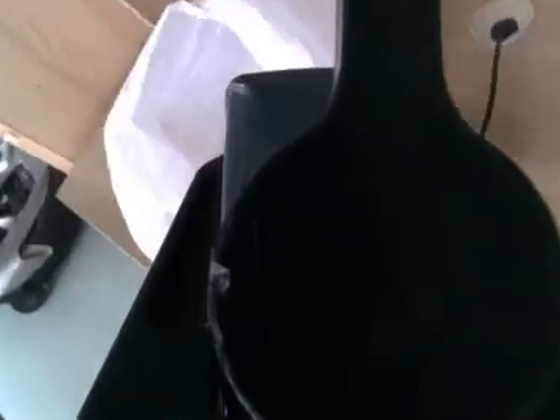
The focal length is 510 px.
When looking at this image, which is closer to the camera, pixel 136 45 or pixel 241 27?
pixel 241 27

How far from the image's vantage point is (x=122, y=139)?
528mm

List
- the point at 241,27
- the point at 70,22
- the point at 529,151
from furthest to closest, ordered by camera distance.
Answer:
1. the point at 70,22
2. the point at 241,27
3. the point at 529,151

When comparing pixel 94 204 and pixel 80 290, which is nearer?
pixel 94 204

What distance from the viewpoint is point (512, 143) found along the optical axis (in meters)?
0.44

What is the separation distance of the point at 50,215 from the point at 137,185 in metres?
1.47

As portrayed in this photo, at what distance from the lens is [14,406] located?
5.802ft

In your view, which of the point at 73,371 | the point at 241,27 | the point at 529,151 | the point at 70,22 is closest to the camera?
the point at 529,151

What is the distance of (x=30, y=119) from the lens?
0.79 m

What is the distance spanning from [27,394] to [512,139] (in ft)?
6.07

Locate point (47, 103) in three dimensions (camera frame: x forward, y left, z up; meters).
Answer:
(0.799, 0.372, 0.172)

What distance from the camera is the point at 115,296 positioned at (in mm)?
1722

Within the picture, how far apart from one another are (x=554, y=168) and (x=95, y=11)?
2.279 feet

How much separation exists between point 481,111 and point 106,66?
614 millimetres

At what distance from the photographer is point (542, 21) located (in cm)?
47.9

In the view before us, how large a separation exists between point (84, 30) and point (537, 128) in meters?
0.67

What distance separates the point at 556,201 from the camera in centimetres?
40.4

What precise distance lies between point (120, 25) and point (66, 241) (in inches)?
49.90

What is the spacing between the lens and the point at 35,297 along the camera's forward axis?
1868 mm

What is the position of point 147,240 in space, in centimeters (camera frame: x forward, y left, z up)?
(48.3, 12.7, -2.8)

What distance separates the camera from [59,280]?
76.25 inches

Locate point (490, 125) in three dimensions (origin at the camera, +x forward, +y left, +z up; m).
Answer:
(0.462, -0.191, 0.078)

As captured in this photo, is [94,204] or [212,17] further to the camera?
[94,204]
